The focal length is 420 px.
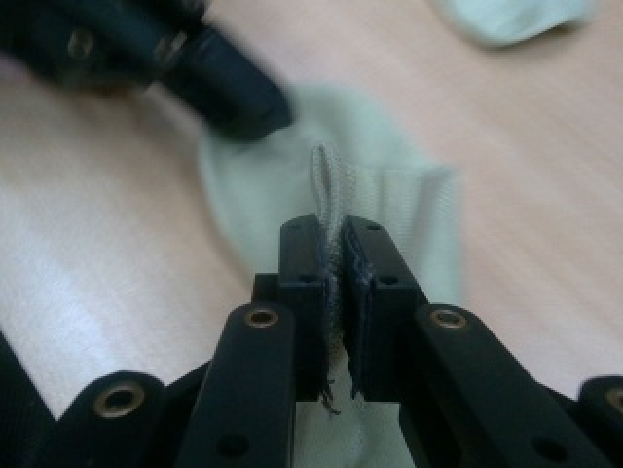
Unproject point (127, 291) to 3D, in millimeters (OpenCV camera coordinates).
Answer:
(-60, 19, 135)

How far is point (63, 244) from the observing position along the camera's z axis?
5.42 inches

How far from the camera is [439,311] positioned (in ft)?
0.246

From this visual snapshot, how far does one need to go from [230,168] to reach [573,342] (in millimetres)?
127

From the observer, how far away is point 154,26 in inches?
4.24

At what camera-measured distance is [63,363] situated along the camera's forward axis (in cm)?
12.5

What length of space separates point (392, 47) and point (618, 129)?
97 mm

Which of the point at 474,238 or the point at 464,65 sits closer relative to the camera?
the point at 474,238

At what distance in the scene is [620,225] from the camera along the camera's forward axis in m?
0.161

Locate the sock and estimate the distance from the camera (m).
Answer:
(341, 184), 0.117 m

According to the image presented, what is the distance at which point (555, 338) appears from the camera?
0.143 meters

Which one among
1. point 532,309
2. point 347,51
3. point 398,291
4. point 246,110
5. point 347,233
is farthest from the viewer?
point 347,51

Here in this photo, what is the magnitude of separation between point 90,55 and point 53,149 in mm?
55

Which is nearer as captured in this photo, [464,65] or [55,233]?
[55,233]

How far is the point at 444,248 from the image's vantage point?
138mm

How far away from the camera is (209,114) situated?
5.12 inches

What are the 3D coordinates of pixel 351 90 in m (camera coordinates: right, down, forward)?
(0.016, -0.058, 0.171)

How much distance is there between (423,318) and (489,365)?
0.045ft
